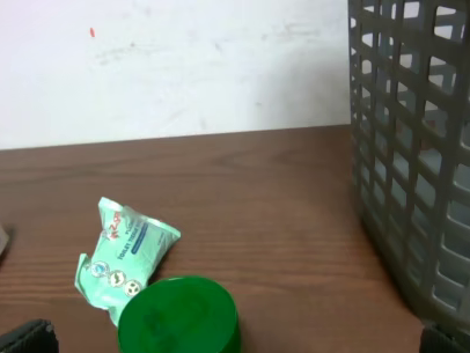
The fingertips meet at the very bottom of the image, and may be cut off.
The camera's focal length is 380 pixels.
Which one's closer to my fingers, the mint-green sachet at pixel x=137, y=238 or the green-lidded jar at pixel x=178, y=325?
A: the green-lidded jar B: the mint-green sachet
Answer: A
